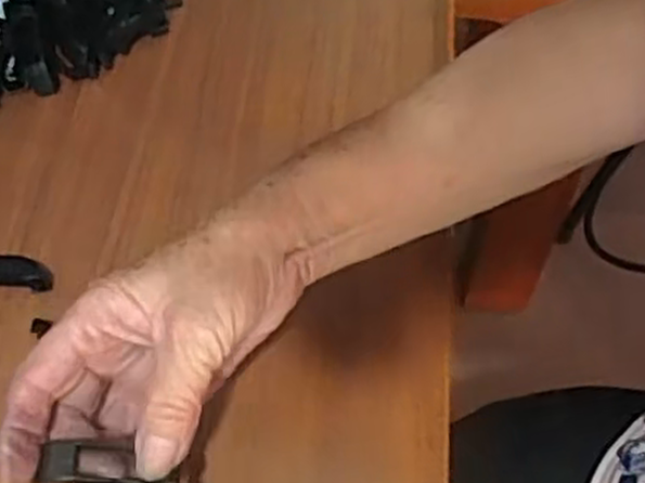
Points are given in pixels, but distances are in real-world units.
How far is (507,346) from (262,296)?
0.85 metres

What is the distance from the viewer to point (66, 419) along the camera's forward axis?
1.092ft

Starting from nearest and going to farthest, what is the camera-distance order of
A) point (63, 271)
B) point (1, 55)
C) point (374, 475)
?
point (374, 475), point (63, 271), point (1, 55)

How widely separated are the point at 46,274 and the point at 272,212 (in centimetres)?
16.9

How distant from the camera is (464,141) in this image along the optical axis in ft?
1.24

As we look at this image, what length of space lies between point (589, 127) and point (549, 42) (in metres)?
0.04

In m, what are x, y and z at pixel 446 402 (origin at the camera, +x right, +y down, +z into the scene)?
(0.061, 0.079, 0.419)

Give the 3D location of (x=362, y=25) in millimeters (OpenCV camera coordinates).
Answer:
(27, -144, 567)

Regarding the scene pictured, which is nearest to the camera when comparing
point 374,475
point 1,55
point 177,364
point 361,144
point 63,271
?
point 177,364

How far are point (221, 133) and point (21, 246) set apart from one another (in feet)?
0.44

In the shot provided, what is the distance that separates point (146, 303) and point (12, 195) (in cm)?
20.5

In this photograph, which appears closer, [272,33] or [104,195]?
[104,195]

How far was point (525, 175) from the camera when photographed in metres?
0.40

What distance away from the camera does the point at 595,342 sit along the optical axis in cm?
111.7

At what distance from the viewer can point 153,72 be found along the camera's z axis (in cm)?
54.2

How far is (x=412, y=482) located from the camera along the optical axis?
1.307ft

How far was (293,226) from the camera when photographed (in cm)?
34.8

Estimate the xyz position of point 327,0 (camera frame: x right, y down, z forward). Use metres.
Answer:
(0.004, -0.163, 0.576)

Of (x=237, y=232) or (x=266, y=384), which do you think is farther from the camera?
(x=266, y=384)

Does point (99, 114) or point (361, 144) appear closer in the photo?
point (361, 144)

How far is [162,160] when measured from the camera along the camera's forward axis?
0.49m

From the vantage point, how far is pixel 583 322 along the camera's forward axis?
3.657ft

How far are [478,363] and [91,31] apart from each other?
76.6 cm
